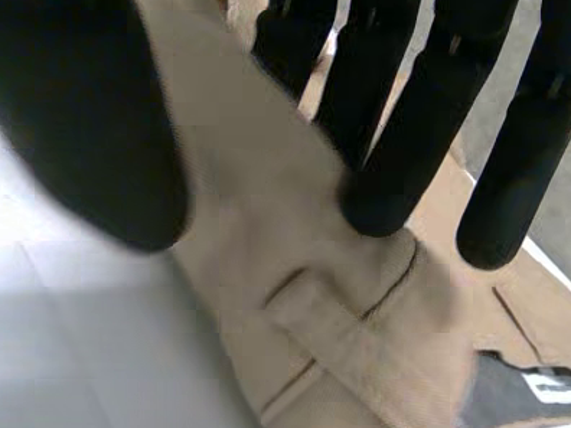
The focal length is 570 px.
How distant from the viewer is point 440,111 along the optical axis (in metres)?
0.134

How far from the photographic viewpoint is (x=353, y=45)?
145mm

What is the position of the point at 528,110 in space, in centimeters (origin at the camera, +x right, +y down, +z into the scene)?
(5.4, -2.3, 12.6)

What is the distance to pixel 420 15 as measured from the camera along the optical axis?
68.1cm

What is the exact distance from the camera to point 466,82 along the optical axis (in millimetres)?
133

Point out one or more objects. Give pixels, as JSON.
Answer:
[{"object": "grey tag", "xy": [542, 391]}]

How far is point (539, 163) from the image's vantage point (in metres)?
0.126

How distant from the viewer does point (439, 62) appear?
5.27 inches

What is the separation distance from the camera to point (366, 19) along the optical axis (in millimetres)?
142

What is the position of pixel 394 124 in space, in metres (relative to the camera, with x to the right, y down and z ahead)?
(0.026, -0.021, 0.137)

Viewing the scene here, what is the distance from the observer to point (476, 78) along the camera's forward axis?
0.442 ft
